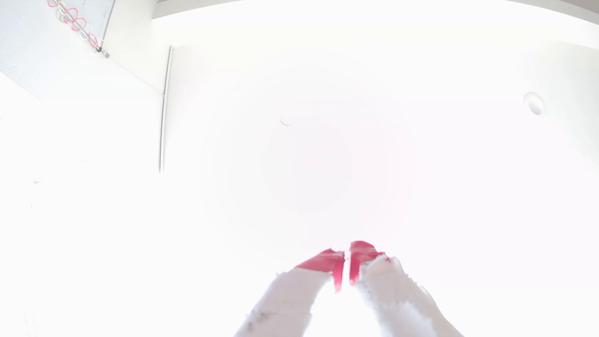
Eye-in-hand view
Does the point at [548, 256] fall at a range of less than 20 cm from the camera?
no
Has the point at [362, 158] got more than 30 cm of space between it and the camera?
yes
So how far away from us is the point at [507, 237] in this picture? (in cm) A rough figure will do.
Somewhere near 38 cm.
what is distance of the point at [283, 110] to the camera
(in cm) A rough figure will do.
Somewhere near 42 cm.
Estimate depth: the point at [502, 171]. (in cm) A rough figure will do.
39 cm from the camera.
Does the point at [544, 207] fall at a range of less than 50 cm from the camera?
yes
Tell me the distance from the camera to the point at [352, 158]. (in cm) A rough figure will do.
I'd estimate 41 cm.
